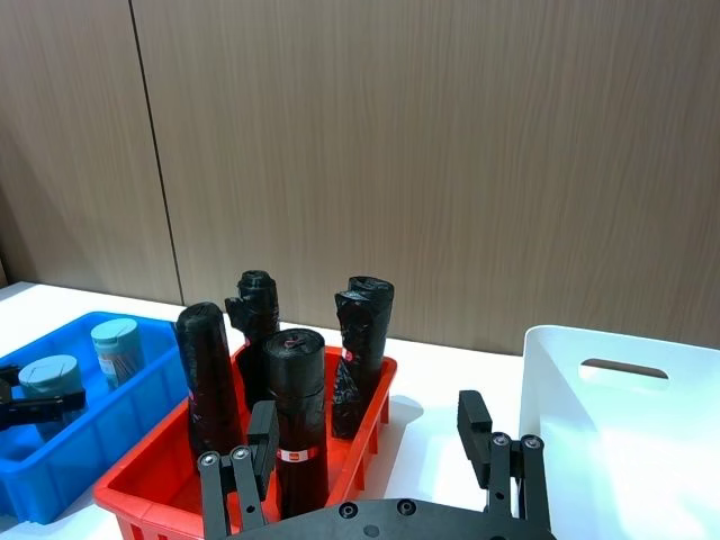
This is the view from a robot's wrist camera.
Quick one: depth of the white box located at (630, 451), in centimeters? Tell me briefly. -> I'd estimate 43.5cm.
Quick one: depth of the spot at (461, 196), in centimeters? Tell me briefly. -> I'd estimate 55.6cm.
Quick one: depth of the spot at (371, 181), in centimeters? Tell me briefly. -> I'd estimate 58.6cm.
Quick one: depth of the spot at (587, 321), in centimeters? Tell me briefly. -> I'd estimate 56.3cm.
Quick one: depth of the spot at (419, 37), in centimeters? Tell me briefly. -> I'd estimate 50.8cm.
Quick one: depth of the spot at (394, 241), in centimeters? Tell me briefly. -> I'd estimate 60.7cm.
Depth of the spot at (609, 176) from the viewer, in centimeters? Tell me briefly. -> Close to 49.5cm.
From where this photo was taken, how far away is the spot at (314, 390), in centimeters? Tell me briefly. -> Roughly 32.9cm.
